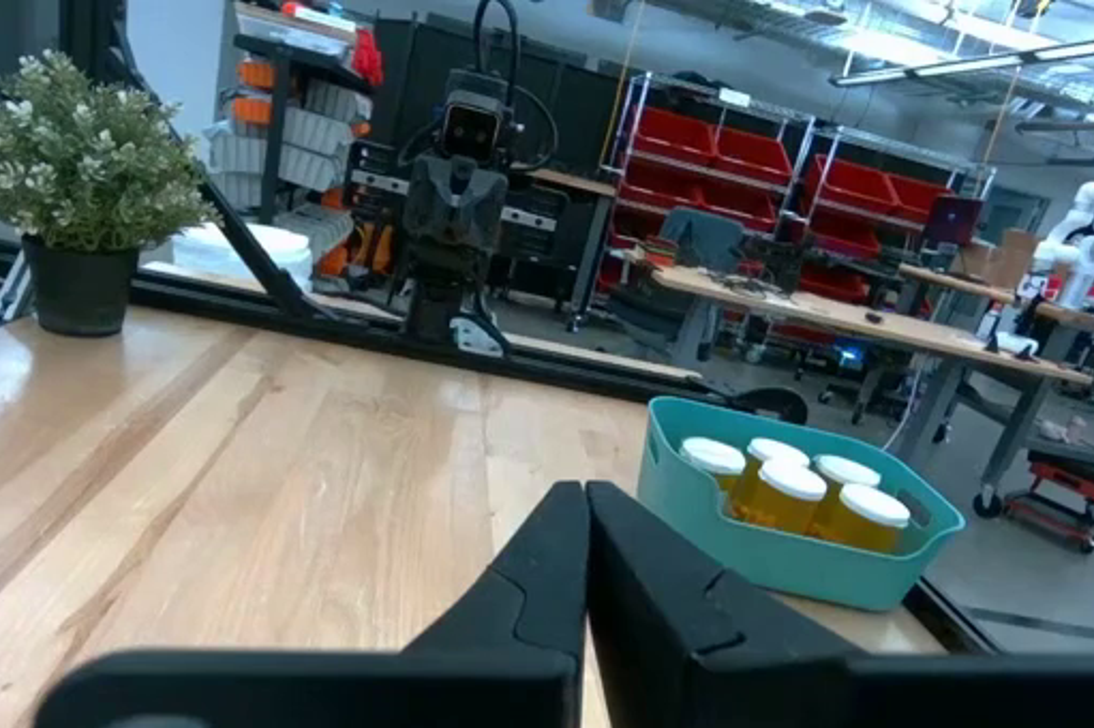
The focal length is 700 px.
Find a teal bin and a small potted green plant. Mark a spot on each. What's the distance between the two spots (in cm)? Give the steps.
Teal bin: at (816, 568), depth ≈ 44.4 cm
Small potted green plant: at (84, 172), depth ≈ 50.7 cm
Difference across the image ≈ 58.0 cm
Depth difference = 50.7 - 44.4 = 6.3 cm
Distance = √(difference across the image² + depth difference²) = √(58.0² + 6.3²) = 58.3 cm
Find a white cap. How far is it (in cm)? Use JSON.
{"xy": [863, 499], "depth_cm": 47.4}
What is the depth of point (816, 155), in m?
4.53
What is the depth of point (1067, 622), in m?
2.37
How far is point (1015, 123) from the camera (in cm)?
483.9
